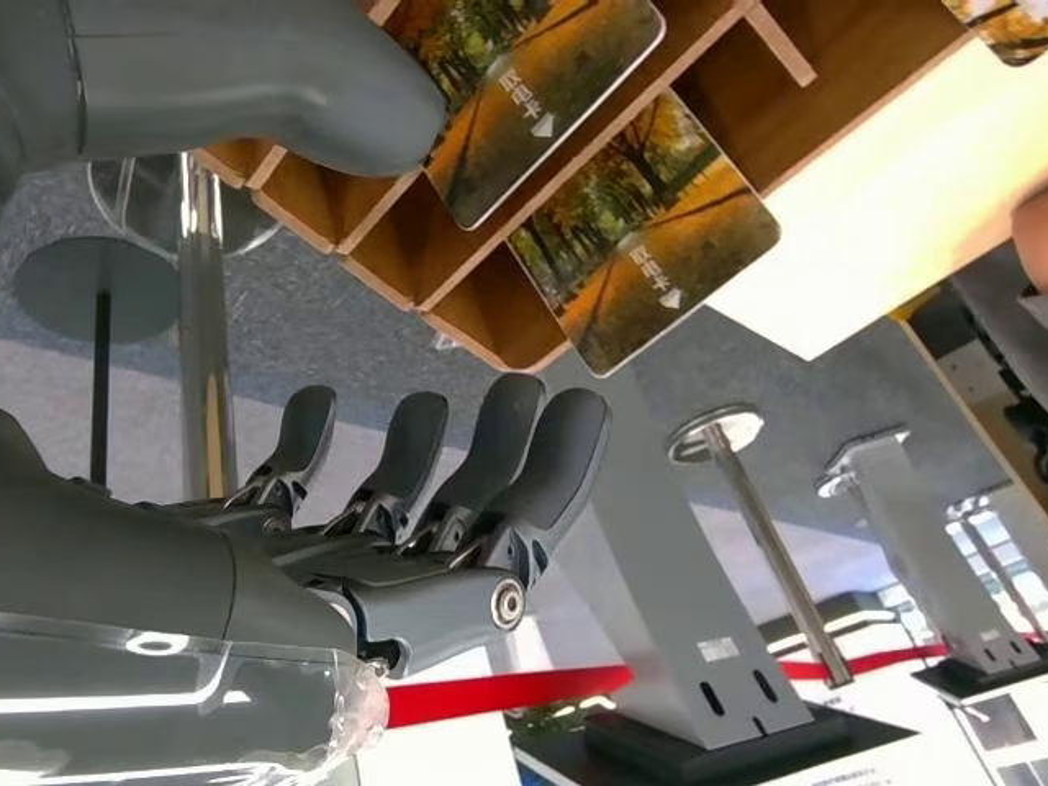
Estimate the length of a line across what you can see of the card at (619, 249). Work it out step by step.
Real size ≈ 5.2 cm
Edge pixels: (548, 306), (730, 160)
Size in the image = √((730 - 548)² + (306 - 160)²) = 233 px
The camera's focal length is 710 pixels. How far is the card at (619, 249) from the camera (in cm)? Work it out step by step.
Distance from the camera = focal length · real size / size in the image = 710 · 5.2 / 233 = 15.8 cm
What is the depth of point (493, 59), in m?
0.143
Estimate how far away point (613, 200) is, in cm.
16.7
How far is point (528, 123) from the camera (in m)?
0.140
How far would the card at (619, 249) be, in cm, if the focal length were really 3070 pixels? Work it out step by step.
Distance from the camera = focal length · real size / size in the image = 3070 · 5.2 / 233 = 68.5 cm
